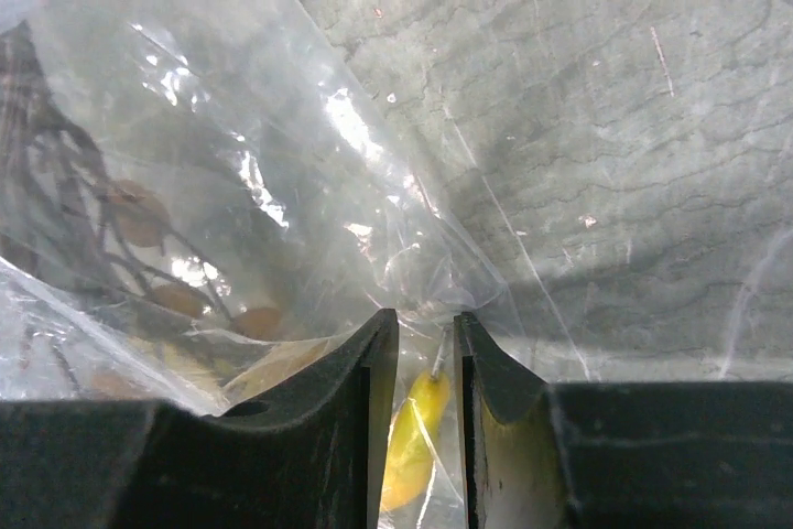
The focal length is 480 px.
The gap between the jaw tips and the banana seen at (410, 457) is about 6 centimeters.
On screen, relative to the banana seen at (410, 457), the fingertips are higher.
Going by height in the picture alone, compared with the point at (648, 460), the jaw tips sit higher.
